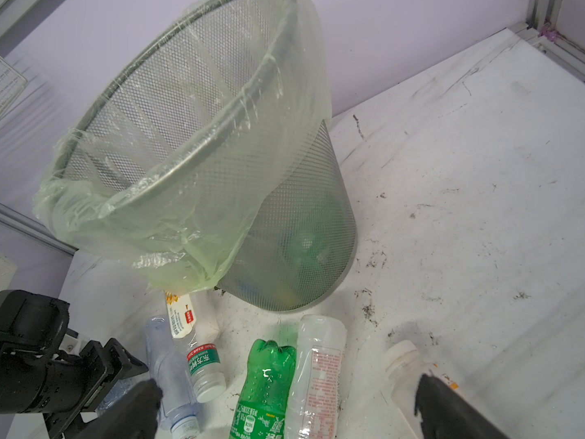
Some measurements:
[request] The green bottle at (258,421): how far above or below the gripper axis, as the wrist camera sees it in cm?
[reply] Looks like 20.6 cm down.
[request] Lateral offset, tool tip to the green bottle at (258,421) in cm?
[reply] For the green bottle at (258,421): 3.0 cm to the left.
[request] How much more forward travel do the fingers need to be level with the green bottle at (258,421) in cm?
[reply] Roughly 11.7 cm.
